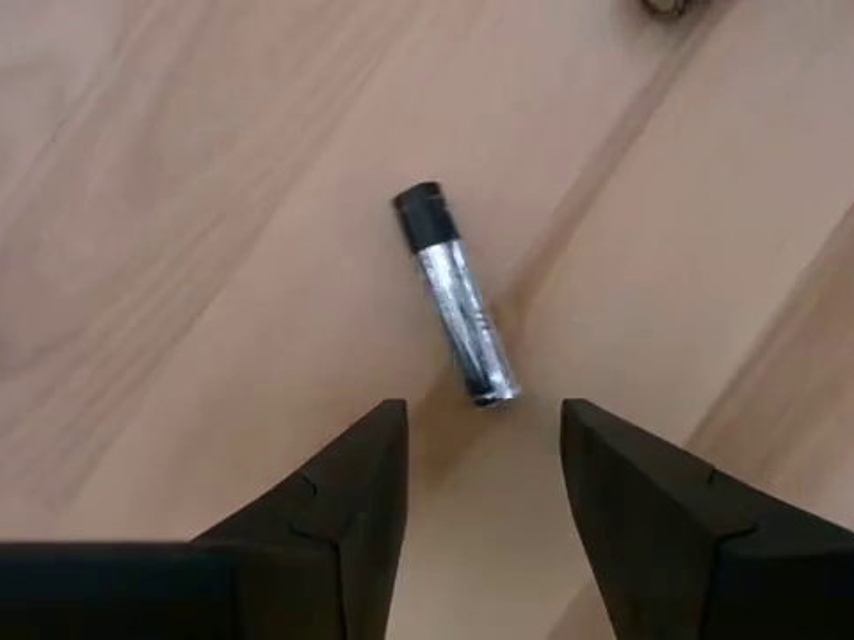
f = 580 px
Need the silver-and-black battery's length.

It measures roughly 43mm.

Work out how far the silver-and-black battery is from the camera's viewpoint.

It's roughly 108mm from the lens.

